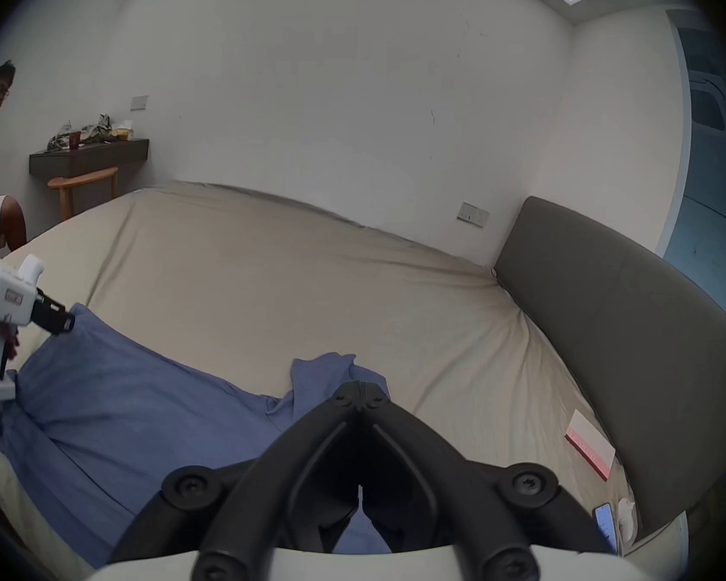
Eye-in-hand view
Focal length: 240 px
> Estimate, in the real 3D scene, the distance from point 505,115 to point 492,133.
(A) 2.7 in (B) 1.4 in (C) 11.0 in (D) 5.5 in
D
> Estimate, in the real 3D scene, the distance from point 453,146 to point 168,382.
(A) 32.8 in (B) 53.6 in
B
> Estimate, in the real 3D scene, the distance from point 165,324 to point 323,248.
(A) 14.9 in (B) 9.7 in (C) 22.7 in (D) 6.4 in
C
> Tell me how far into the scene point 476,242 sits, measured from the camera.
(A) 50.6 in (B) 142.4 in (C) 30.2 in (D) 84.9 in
A
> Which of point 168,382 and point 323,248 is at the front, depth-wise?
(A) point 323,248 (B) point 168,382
B
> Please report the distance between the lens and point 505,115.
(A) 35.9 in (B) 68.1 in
A
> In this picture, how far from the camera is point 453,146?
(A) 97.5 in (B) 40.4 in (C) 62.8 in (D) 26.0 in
B
